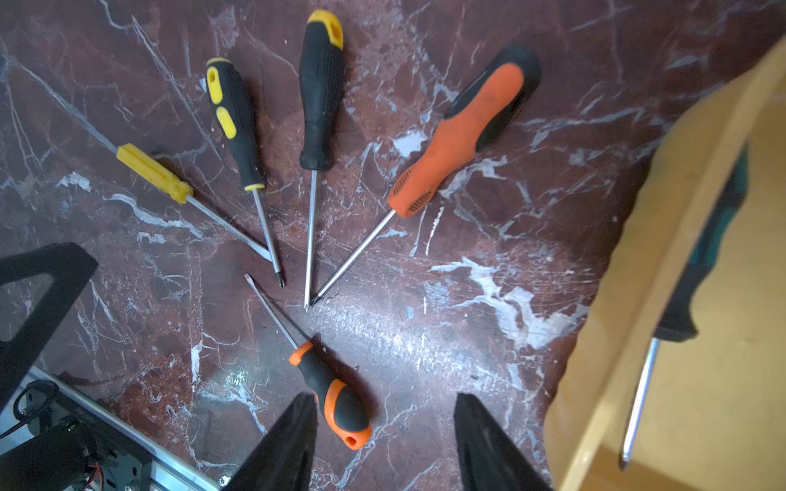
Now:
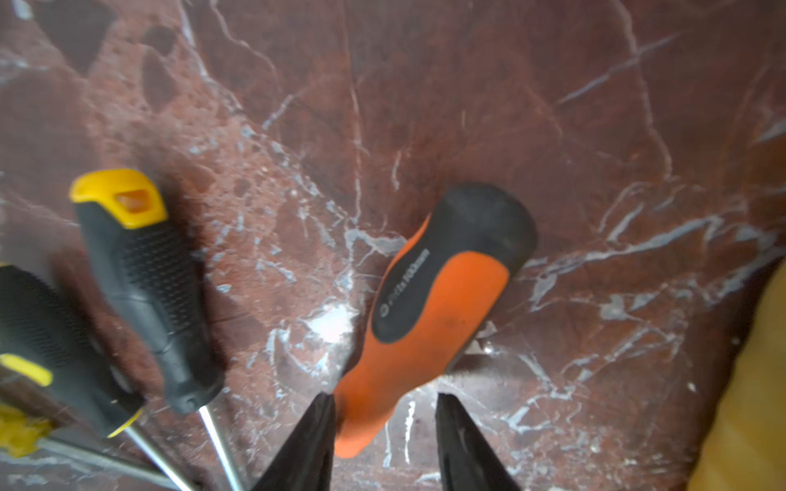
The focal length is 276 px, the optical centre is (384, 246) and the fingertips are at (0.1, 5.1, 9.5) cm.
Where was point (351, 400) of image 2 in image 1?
[414, 172]
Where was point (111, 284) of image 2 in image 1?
[312, 68]
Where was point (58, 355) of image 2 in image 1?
[243, 122]
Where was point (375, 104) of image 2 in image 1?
[473, 14]
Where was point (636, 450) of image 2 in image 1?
[575, 262]
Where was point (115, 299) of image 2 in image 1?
[310, 77]
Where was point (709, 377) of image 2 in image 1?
[625, 213]
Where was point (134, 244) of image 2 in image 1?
[330, 51]
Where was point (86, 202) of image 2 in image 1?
[317, 21]
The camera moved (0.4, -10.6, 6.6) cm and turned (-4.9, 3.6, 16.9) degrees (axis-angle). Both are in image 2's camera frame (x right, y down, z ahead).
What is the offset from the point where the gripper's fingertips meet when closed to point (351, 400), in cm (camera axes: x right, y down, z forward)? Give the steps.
Match in image 1: (414, 172)
Lens distortion: small
With the camera's turn undone = (414, 172) rotated by (4.9, -3.6, -16.9) degrees = (371, 143)
Shift in y = 143 - 400 = -257 px
Pixels from centre = 143 - 246 = -103 px
Depth = (focal length * move down - pixels from centre * move ahead) / shift = (276 * (-10.6) - (-103) * 6.6) / (-257) = (-2925.6 - (-679.8)) / (-257) = -2245.8 / (-257) = 8.7 cm
Right of the camera ~ -1.0 cm
Down from the camera ~ 4.5 cm
From the fingertips = (right, down, depth) - fingertips = (-1.0, 4.5, 8.7) - (0.1, 5.1, 9.5) = (-1.1, -0.6, -0.8) cm
Is that point where the fingertips would close? yes
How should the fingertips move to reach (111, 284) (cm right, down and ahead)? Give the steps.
Match in image 1: (312, 68)
Lens distortion: small, but non-square pixels can throw off triangulation
Depth by eye ~ 9.0 cm
Right of the camera = (x - centre x) * depth / focal length = (111 - 384) * 9.0 / 276 = -8.9 cm
Down from the camera = (y - centre y) * depth / focal length = (284 - 246) * 9.0 / 276 = 1.2 cm
From the fingertips = (right, down, depth) - fingertips = (-8.9, 1.2, 9.0) - (0.1, 5.1, 9.5) = (-9.0, -3.9, -0.5) cm
Is that point where the fingertips would close? no
